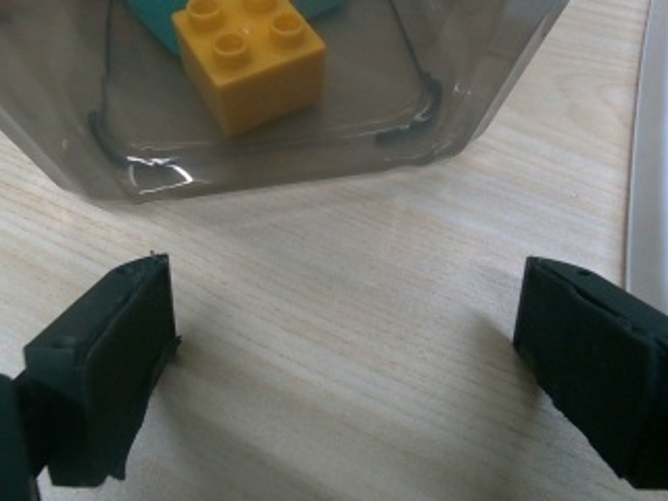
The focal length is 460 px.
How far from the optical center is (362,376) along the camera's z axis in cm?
10.0

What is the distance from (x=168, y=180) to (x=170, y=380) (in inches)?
2.10

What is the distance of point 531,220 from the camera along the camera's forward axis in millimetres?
123

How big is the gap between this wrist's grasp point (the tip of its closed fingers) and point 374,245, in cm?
1.2

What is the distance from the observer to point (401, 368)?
0.334 feet

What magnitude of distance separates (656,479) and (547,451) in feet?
0.103

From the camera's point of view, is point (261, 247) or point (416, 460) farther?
point (261, 247)

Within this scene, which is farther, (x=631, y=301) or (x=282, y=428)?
(x=282, y=428)

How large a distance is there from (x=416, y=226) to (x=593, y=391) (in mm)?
59

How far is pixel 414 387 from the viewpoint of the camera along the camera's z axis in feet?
0.328

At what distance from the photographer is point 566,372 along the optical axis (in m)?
0.078

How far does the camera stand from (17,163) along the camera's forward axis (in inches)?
4.84

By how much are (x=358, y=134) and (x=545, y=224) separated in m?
0.056

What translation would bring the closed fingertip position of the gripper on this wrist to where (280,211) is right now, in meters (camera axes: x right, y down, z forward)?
(-0.016, -0.017, 0.007)

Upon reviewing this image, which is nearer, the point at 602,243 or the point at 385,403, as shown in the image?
the point at 385,403

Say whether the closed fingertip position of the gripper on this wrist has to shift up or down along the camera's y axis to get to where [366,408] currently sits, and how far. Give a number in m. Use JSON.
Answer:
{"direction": "down", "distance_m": 0.027}

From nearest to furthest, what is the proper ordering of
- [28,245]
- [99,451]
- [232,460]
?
[99,451] < [232,460] < [28,245]

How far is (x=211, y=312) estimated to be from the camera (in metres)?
0.105

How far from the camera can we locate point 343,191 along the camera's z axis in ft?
0.409

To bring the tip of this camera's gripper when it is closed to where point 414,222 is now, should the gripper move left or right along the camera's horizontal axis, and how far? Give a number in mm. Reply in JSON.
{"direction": "right", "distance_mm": 19}

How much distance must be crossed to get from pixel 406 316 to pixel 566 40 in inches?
4.74

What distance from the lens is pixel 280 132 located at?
12.8cm

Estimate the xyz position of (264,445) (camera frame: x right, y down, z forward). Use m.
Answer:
(-0.014, 0.040, 0.092)

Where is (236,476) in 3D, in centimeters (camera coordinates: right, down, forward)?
(-1.9, 4.5, 8.9)

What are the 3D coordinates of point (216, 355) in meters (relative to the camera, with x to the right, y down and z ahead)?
(-0.027, 0.024, 0.101)

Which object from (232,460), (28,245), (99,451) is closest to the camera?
(99,451)

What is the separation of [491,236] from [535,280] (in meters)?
0.036
